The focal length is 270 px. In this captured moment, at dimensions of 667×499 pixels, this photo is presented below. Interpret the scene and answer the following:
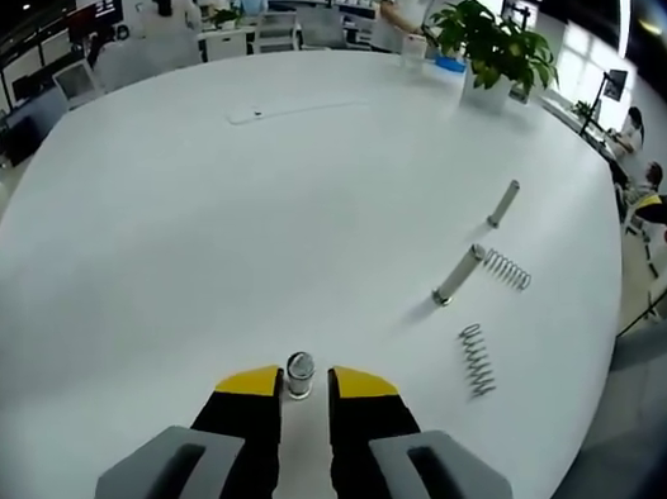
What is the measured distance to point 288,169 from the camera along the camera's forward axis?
28.0cm

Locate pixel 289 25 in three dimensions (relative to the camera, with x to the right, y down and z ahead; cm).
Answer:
(-39.0, -231.8, 203.9)

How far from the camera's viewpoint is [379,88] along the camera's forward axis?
21.26 inches

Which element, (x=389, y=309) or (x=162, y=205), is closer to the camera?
(x=389, y=309)

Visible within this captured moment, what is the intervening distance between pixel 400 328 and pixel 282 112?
0.37m

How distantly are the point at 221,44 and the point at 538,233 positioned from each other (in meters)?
2.89

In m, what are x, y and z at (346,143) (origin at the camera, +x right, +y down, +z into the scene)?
(0.019, -0.137, 0.330)

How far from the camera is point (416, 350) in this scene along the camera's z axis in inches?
6.62

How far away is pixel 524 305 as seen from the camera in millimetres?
200

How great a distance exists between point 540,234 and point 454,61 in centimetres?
125.5

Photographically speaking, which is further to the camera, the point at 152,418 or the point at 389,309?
the point at 389,309

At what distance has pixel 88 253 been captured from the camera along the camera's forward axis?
0.578 feet

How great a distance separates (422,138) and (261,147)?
0.796 feet

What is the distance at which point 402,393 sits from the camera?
0.487ft

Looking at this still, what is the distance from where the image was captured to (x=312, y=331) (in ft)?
0.56

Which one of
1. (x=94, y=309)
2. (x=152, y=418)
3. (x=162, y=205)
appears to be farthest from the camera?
(x=162, y=205)

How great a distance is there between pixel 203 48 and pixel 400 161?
2746 millimetres

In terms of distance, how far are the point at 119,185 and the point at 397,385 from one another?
350 mm

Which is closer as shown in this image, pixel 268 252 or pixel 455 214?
pixel 268 252

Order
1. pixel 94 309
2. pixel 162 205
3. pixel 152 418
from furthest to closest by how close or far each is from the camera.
1. pixel 162 205
2. pixel 94 309
3. pixel 152 418

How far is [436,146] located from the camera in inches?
14.45

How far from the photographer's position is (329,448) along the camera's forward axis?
0.12 meters

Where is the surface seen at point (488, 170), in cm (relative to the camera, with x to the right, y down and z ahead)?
(23.9, -11.8, 34.8)
